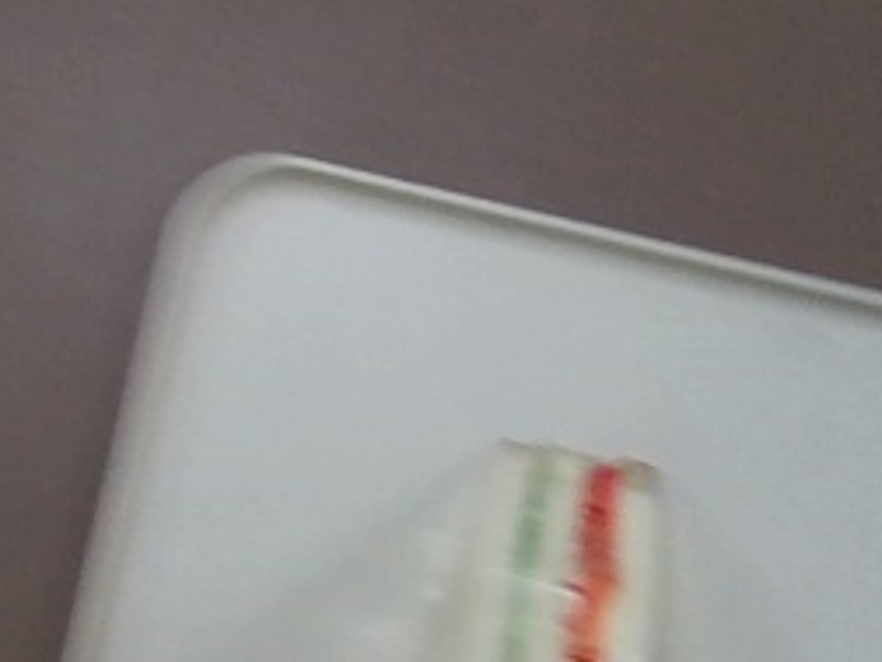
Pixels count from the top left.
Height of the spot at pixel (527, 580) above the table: 43 mm.
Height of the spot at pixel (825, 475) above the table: 0 mm.
